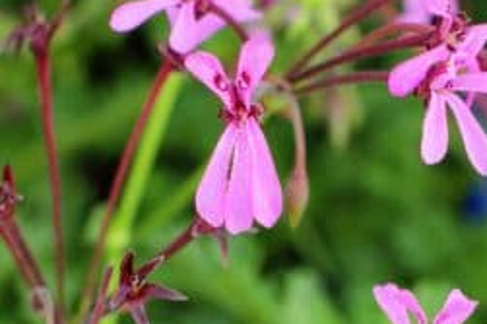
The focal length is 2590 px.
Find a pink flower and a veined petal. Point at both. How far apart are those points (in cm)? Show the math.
Pink flower: pixel (239, 144), depth ≈ 28.0 cm
Veined petal: pixel (262, 177), depth ≈ 27.8 cm
Difference in the image plane ≈ 0.5 cm
Depth difference = 28.0 - 27.8 = 0.2 cm
Distance = √(difference in the image plane² + depth difference²) = √(0.5² + 0.2²) = 0.5 cm
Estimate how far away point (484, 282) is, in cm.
44.8
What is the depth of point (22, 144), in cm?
46.0
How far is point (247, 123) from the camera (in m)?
0.28
